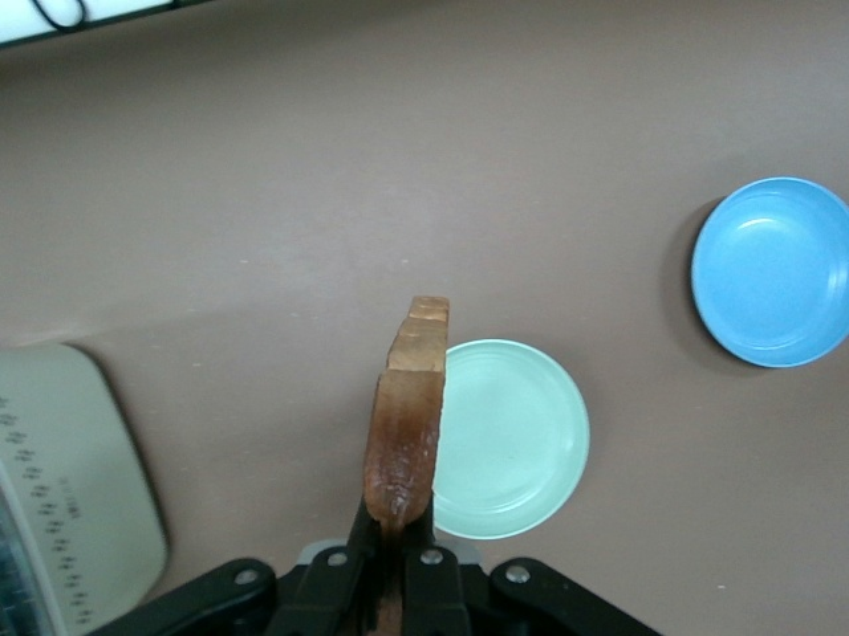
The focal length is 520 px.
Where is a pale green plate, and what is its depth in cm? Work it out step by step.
Position in the image: (524, 436)
Opposite edges: (504, 537), (524, 343)
Span in the image = sqrt((524 - 504)**2 + (537 - 343)**2) = 195 px
Real span ~ 19.6 cm
Depth = focal length * real span / span in the image = 520 * 19.6 / 195 = 52.3 cm
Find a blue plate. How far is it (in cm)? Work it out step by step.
Position in the image: (774, 272)
Opposite edges: (769, 178), (769, 367)
Span in the image = 367 - 178 = 189 px
Real span ~ 19.7 cm
Depth = focal length * real span / span in the image = 520 * 19.7 / 189 = 54.2 cm
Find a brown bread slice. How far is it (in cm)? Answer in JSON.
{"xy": [410, 412], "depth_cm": 14.4}
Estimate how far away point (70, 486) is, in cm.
37.5
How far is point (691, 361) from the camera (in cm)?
54.6
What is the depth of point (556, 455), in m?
0.529
